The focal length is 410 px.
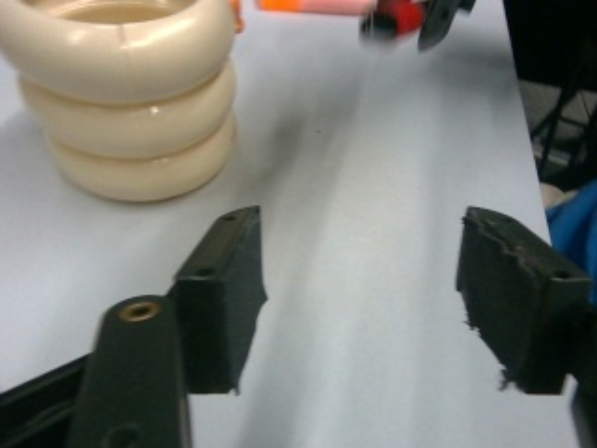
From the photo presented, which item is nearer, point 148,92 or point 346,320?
point 148,92

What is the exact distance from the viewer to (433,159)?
28.3cm

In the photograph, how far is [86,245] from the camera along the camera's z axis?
0.213 metres

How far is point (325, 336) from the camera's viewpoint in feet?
0.644

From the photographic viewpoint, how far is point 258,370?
0.604 feet

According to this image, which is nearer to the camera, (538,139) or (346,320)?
(346,320)

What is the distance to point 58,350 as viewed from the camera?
0.181 metres

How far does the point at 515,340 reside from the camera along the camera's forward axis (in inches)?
2.98

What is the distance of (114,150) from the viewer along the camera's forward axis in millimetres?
196

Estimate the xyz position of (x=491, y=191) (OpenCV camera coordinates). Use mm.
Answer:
(133, -22, 271)

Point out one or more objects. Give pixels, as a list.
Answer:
- rings (118,96)

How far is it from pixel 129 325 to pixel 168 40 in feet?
0.445

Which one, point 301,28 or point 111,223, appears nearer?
point 111,223

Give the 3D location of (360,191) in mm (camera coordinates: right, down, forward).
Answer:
(40, -21, 257)

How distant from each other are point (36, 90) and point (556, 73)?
1.606 m

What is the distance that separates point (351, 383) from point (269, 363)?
39mm

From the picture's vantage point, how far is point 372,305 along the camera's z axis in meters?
0.209

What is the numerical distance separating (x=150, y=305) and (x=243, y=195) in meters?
0.176
